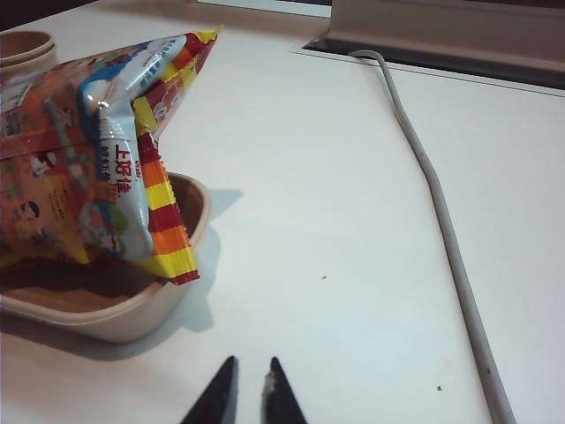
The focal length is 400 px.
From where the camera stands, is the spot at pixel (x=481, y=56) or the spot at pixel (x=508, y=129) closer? the spot at pixel (x=508, y=129)
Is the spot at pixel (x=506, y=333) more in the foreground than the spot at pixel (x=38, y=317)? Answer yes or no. no
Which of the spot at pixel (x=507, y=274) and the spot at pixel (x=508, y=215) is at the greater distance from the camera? the spot at pixel (x=508, y=215)
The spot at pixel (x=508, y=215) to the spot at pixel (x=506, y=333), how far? around 4.0in
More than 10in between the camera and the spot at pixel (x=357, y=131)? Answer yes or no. yes
